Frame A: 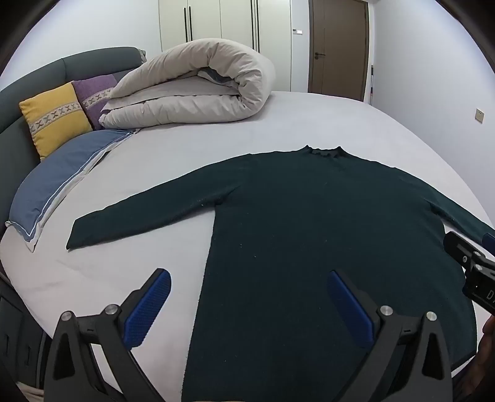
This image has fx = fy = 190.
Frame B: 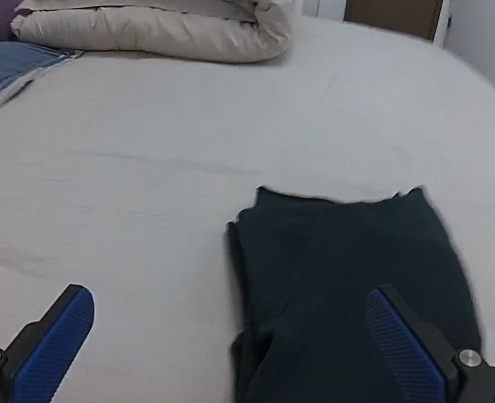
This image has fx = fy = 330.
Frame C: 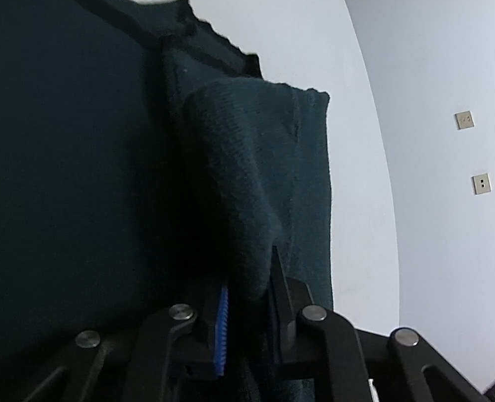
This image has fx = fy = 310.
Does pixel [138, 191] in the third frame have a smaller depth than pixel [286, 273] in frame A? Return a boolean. true
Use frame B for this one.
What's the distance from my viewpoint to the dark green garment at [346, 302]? around 30.9 centimetres
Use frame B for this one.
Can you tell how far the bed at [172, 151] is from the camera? around 50.8 centimetres
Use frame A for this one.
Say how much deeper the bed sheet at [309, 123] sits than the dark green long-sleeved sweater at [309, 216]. around 35.3 centimetres
